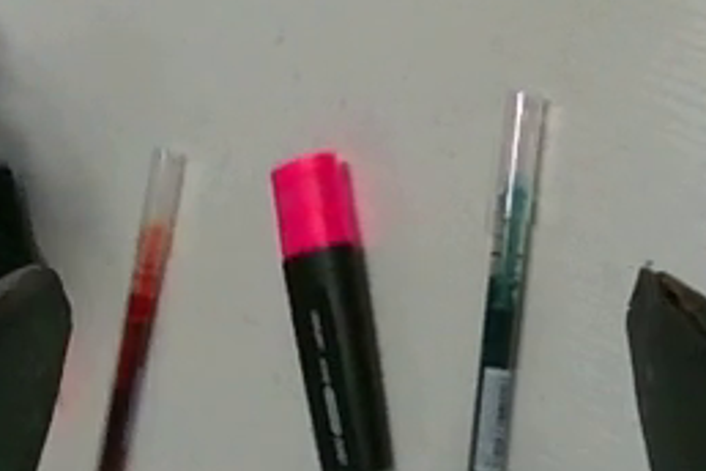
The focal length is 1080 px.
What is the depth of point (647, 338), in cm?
14.7
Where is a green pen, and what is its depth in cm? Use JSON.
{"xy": [521, 146], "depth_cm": 32.6}
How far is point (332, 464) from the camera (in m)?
0.335
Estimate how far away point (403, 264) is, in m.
0.347
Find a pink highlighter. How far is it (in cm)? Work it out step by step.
Pixel: (316, 193)
Edges: (294, 322), (370, 311)
Apparent span = √((370 − 294)² + (322 − 311)²) = 77 px
Real span ≈ 2.5 cm
Distance from the camera = focal length × real span / apparent span = 1080 × 2.5 / 77 = 35.1 cm
